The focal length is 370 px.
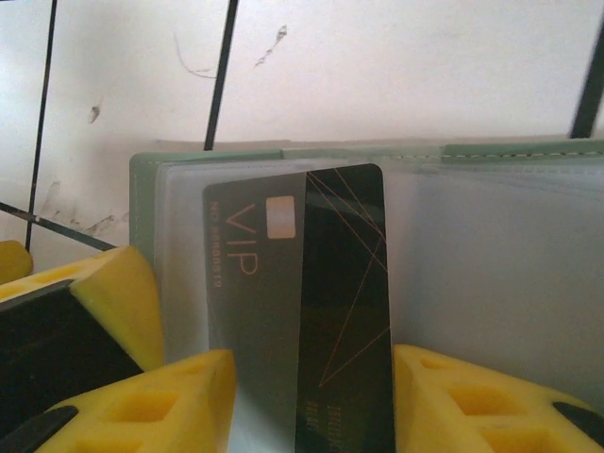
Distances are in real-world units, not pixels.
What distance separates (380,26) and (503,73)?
33 millimetres

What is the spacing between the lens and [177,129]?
129 millimetres

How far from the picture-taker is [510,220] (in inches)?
3.16

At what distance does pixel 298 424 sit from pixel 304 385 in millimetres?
12

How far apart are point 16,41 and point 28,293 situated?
159mm

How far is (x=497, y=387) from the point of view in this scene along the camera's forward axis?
2.71 inches

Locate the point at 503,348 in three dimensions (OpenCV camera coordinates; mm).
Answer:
(45, 26, 82)

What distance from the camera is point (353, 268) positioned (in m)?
0.092

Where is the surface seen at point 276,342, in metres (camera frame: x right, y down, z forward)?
(-0.007, 0.031, 0.102)

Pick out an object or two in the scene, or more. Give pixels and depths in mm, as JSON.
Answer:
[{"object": "green holder", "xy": [189, 156], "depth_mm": 126}]

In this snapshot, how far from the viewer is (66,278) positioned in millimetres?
86

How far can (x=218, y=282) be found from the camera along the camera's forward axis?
0.369 ft

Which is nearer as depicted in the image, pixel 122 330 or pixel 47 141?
pixel 122 330

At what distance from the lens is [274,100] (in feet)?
0.367

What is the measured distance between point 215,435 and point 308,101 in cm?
8.7

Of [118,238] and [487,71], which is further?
[118,238]

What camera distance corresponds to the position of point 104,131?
5.81 inches

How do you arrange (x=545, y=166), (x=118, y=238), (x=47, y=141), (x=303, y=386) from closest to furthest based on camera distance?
(x=545, y=166) → (x=303, y=386) → (x=118, y=238) → (x=47, y=141)
